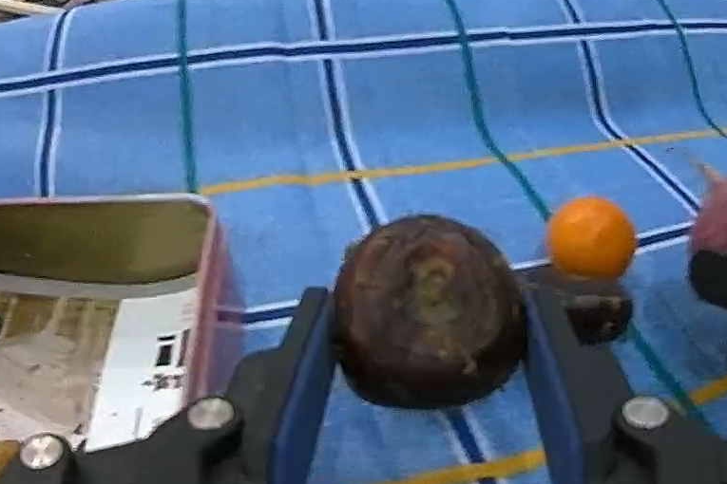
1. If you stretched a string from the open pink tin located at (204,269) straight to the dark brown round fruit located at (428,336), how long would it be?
8.5 cm.
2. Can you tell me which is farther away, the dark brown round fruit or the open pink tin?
The open pink tin.
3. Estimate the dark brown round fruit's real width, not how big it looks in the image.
3.7 cm.
